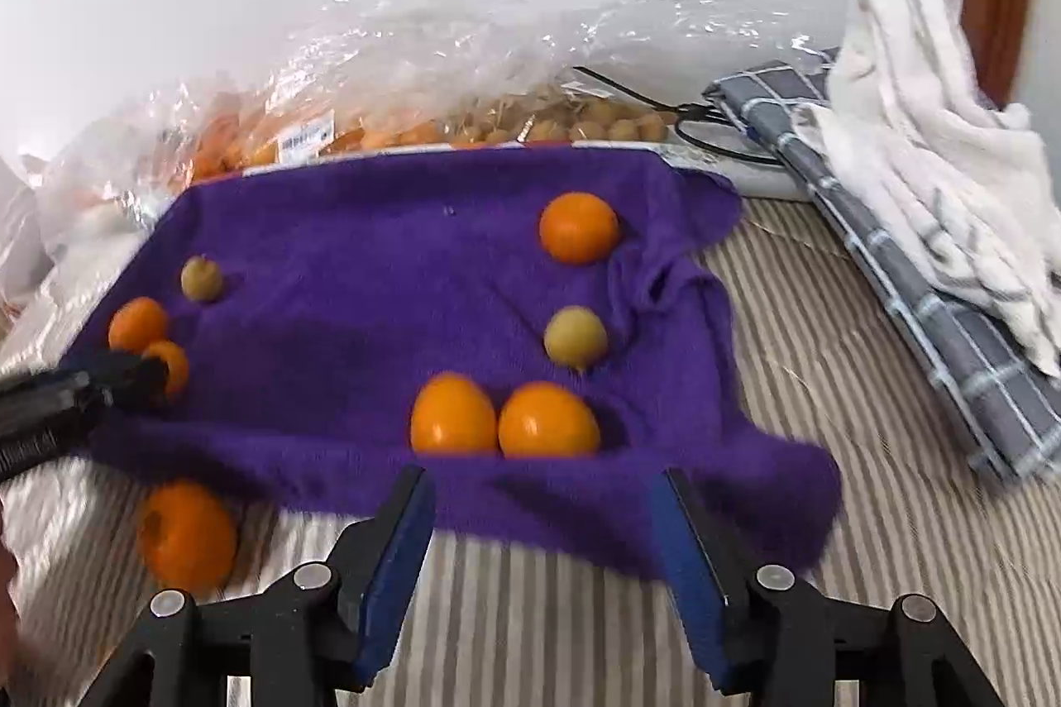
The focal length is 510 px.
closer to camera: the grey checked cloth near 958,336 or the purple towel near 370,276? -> the grey checked cloth
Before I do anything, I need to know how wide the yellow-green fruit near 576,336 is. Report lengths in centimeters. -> 2.5 centimetres
